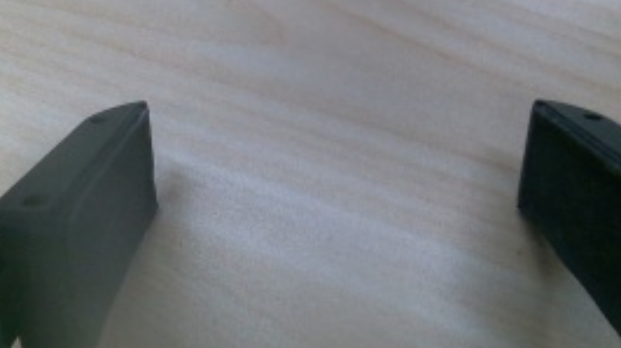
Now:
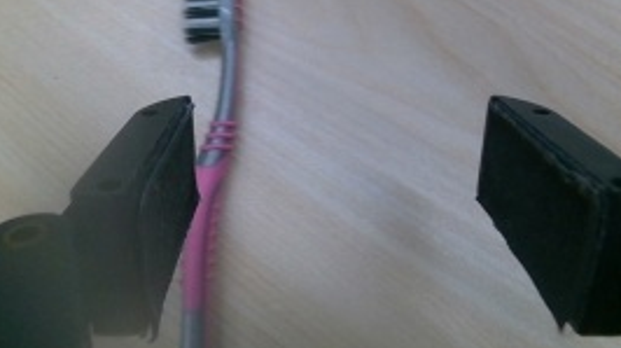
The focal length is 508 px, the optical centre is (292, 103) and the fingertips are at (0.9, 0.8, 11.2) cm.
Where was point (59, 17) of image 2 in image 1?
out of view
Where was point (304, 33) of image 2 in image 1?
out of view
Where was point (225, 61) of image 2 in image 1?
out of view
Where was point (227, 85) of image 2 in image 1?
out of view
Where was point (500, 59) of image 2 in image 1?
out of view
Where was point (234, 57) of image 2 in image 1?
out of view
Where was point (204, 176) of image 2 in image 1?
out of view
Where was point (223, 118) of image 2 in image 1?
out of view
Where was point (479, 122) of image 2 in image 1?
[222, 29]
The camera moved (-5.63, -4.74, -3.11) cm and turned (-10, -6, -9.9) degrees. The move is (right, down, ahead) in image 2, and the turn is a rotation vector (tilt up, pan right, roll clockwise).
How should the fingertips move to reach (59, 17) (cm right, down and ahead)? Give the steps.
Match in image 1: out of view, so can't triangulate
Depth ~ 16.8 cm
Right of the camera = (x - centre x) * depth / focal length = (59 - 292) * 16.8 / 508 = -7.7 cm
Down from the camera = (y - centre y) * depth / focal length = (17 - 103) * 16.8 / 508 = -2.8 cm
From the fingertips = (right, down, depth) - fingertips = (-7.7, -2.8, 16.8) - (0.9, 0.8, 11.2) = (-8.6, -3.6, 5.6) cm
Between the fingers? no
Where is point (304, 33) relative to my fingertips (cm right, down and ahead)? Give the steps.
Match in image 1: out of view, so can't triangulate
Depth ~ 16.4 cm
Right of the camera = (x - centre x) * depth / focal length = (304 - 292) * 16.4 / 508 = 0.4 cm
Down from the camera = (y - centre y) * depth / focal length = (33 - 103) * 16.4 / 508 = -2.3 cm
From the fingertips = (right, down, depth) - fingertips = (0.4, -2.3, 16.4) - (0.9, 0.8, 11.2) = (-0.5, -3.1, 5.2) cm
Between the fingers? no
